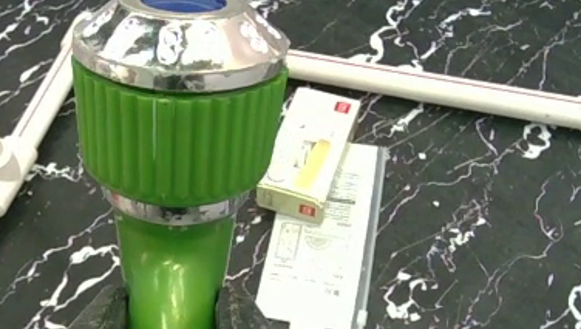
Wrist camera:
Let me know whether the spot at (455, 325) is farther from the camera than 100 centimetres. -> Nope.
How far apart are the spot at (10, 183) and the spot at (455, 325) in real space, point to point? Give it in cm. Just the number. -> 37.5
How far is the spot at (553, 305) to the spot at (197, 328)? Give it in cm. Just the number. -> 44.4
